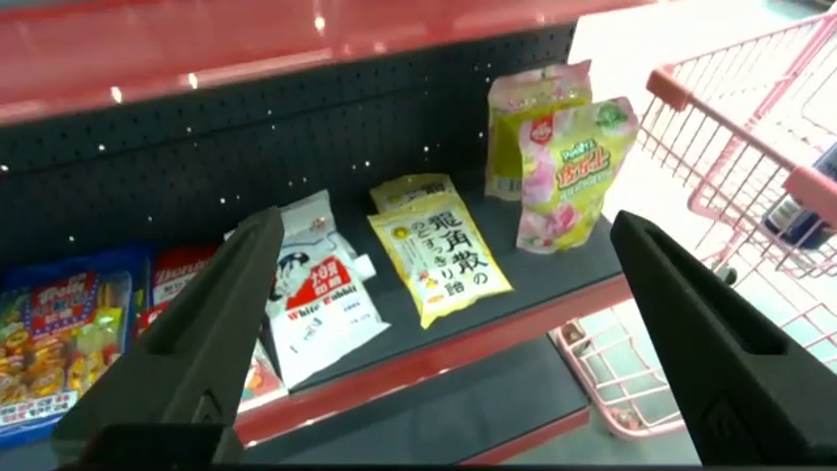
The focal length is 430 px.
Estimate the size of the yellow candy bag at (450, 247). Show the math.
True size ≈ 12.8 cm
Endpoints: (398, 273), (479, 233)
Size in the image = √((479 − 398)² + (273 − 233)²) = 90 px
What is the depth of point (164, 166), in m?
0.528
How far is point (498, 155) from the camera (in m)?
0.614
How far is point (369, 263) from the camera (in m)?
0.561
